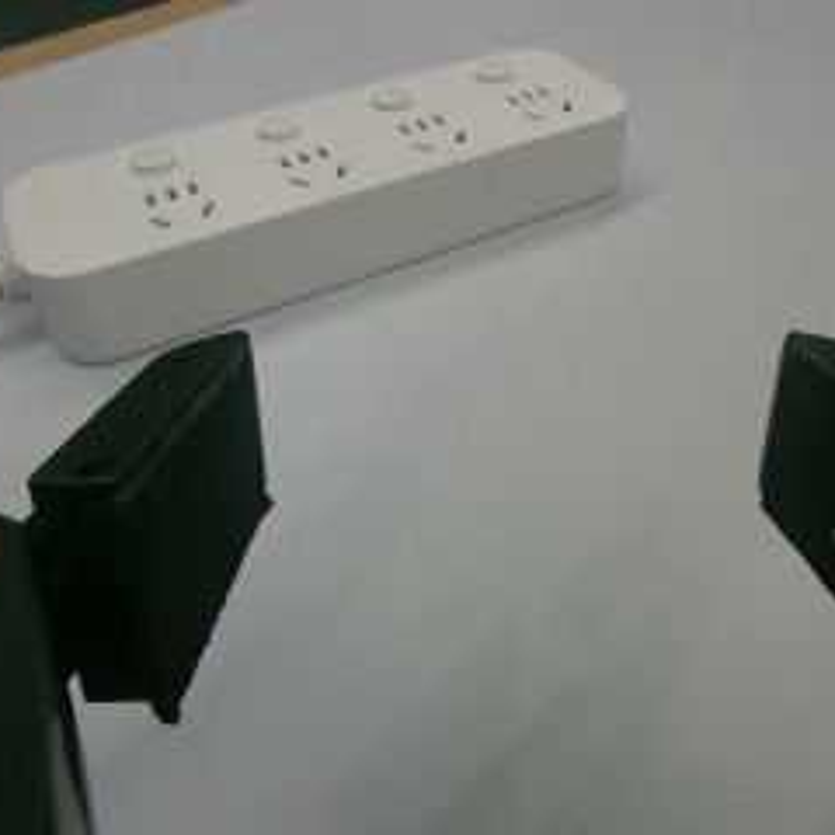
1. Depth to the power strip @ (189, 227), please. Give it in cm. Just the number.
21.6
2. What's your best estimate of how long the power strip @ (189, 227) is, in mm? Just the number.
193
